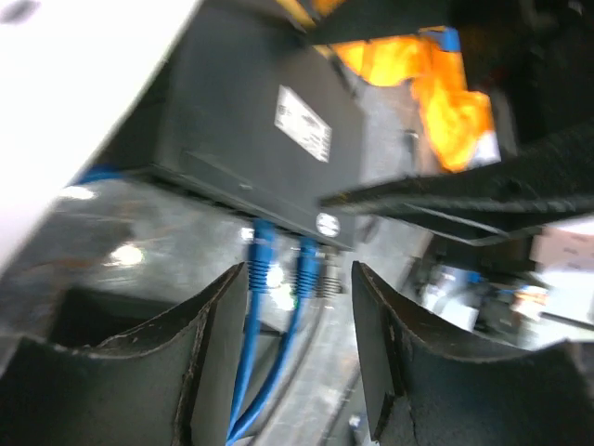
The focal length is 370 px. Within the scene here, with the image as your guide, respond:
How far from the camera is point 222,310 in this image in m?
0.10

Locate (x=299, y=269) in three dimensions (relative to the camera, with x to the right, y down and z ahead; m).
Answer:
(-0.002, 0.027, 0.216)

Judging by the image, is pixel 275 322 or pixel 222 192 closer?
pixel 222 192

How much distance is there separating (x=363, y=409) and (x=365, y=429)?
0.03m

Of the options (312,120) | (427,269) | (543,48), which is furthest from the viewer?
(427,269)

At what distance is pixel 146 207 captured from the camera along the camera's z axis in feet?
0.52

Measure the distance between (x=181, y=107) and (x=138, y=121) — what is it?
16mm

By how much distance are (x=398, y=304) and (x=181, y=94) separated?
0.338 ft

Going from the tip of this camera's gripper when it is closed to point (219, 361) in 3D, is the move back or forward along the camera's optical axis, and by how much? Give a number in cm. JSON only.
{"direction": "back", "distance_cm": 5.2}

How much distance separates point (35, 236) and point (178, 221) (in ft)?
0.20

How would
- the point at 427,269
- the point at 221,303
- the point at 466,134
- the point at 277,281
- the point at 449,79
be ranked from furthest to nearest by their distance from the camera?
the point at 427,269 > the point at 466,134 > the point at 449,79 > the point at 277,281 > the point at 221,303

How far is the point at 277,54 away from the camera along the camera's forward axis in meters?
0.17

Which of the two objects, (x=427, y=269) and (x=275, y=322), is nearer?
(x=275, y=322)

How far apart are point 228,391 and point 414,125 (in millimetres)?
374

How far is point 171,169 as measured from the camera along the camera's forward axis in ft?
0.42

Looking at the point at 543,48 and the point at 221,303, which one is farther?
the point at 543,48

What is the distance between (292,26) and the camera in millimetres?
179

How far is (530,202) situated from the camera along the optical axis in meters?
0.11

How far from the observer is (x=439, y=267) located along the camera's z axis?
0.55m

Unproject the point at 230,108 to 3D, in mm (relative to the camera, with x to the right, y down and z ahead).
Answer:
(-30, -49, 152)

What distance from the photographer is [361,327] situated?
4.70 inches

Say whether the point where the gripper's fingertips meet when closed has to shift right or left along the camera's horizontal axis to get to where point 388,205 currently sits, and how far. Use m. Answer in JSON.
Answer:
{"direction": "right", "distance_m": 0.039}

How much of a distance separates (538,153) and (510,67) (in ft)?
0.22

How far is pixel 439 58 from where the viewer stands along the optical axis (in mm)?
355

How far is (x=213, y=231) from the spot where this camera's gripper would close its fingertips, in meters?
0.07

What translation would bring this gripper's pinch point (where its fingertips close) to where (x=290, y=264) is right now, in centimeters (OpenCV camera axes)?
(-0.6, 0.9, 10.2)

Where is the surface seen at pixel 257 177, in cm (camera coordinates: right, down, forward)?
(-2.1, -2.1, 16.7)
